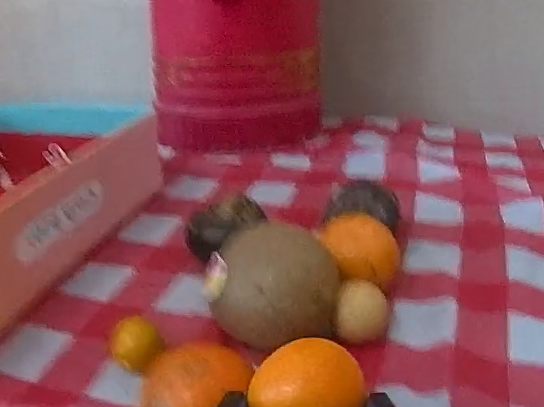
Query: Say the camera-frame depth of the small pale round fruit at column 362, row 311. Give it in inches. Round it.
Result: It's about 9 in away.
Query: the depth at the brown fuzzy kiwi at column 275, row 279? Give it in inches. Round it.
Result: I'd estimate 9 in.
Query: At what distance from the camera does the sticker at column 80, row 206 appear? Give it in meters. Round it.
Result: It's roughly 0.29 m from the lens.
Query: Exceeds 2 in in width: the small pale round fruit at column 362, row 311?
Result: no
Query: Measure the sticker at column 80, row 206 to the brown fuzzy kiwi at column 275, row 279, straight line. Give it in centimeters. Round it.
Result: ~14 cm
